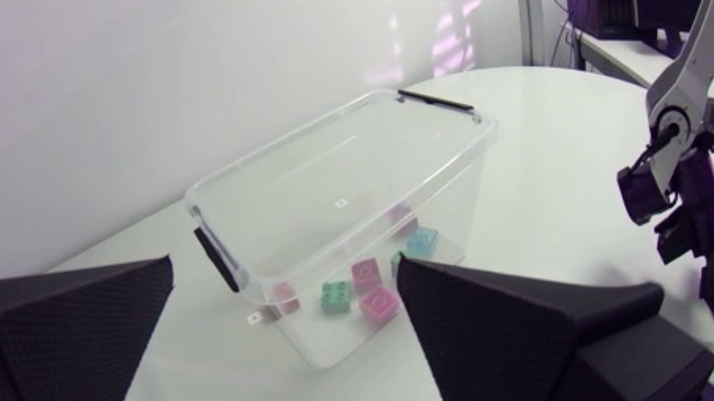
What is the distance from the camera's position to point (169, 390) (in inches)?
12.94

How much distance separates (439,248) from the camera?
0.38 meters

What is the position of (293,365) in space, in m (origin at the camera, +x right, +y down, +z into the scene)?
(-0.062, 0.179, 0.354)

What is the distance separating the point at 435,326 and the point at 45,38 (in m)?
0.69

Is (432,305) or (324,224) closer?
(432,305)

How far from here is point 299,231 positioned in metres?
0.43

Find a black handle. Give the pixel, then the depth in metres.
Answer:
(215, 258), 0.275 metres

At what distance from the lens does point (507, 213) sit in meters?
0.48

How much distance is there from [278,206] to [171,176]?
0.38 m

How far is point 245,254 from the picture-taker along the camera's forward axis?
0.39 meters

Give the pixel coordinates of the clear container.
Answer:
(315, 193)

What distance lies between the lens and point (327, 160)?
427mm

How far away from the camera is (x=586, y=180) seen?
19.50 inches

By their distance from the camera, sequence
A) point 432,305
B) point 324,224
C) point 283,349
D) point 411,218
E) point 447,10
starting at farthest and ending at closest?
point 447,10 > point 324,224 > point 283,349 > point 411,218 > point 432,305

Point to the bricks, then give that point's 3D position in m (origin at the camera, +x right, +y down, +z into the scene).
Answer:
[335, 296], at (-0.016, 0.078, 0.287)

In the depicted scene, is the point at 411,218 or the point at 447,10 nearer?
the point at 411,218

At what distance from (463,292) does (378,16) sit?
2.838 feet

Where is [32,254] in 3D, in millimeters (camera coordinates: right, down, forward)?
(-650, 131, 503)

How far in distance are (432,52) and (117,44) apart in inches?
32.34

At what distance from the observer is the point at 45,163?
1.540ft
